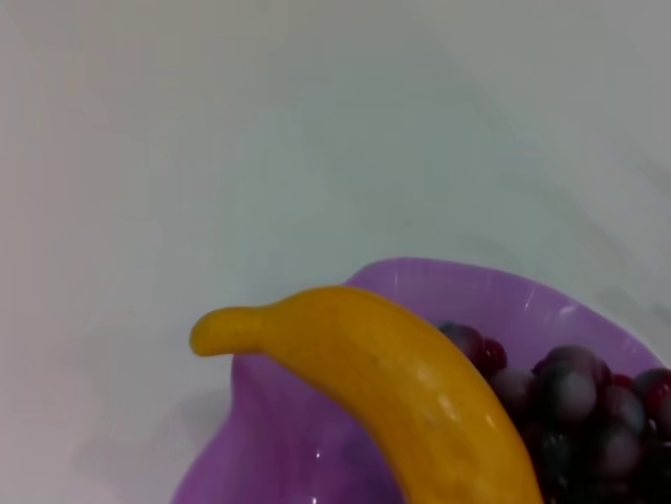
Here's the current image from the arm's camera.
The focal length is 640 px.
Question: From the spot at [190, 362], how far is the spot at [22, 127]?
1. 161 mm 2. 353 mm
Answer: 1.

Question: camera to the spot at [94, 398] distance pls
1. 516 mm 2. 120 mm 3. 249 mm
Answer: 3.

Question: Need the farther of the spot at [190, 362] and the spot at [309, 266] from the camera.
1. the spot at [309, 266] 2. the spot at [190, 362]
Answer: 1.

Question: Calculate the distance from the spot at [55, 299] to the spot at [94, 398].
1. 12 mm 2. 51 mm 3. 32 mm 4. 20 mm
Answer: 2.

